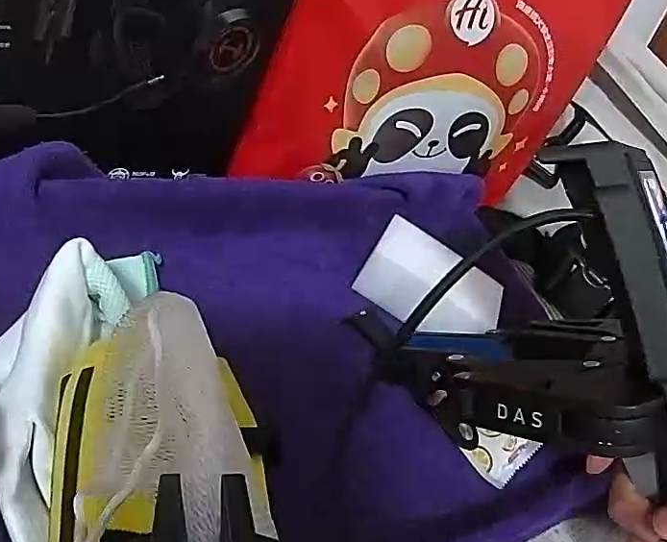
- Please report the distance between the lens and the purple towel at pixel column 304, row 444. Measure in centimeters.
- approximately 24.5 cm
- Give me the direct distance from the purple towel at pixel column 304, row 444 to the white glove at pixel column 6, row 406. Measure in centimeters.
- approximately 12.7 cm
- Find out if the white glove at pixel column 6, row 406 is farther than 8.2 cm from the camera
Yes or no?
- yes
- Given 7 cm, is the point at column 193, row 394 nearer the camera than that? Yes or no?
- no
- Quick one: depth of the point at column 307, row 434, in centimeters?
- approximately 24.9 cm
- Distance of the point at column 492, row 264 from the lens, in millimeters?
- approximately 374 mm
